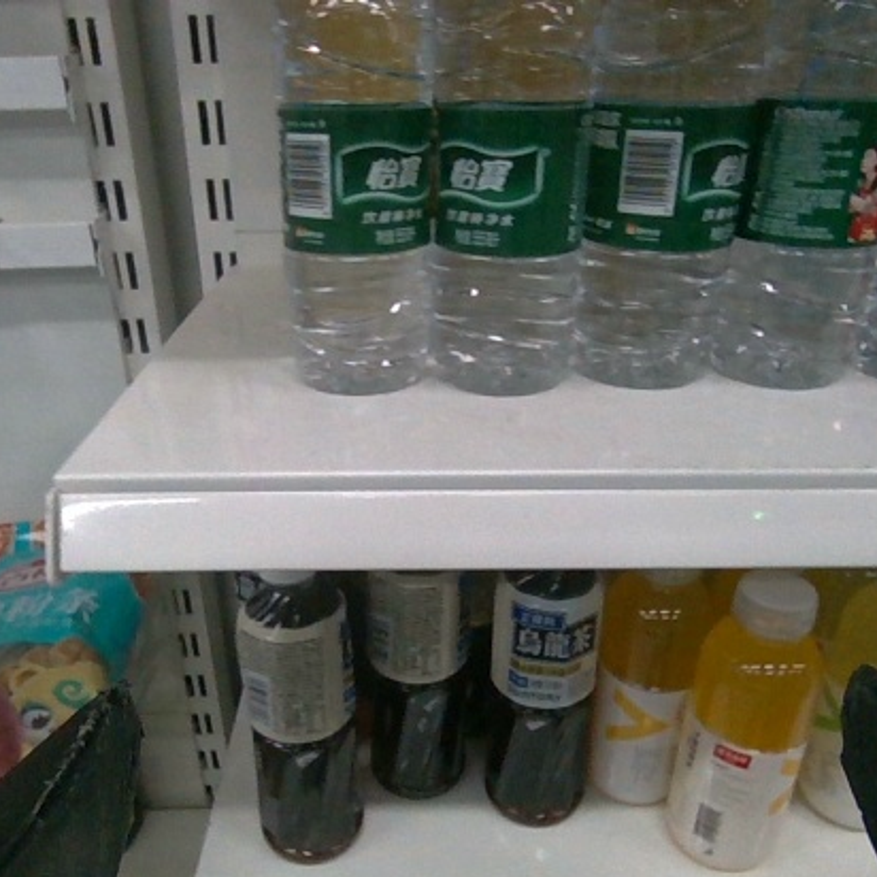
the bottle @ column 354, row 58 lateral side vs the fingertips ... left
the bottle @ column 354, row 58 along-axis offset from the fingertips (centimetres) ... 28.8
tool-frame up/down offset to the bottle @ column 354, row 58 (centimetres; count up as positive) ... +6.2
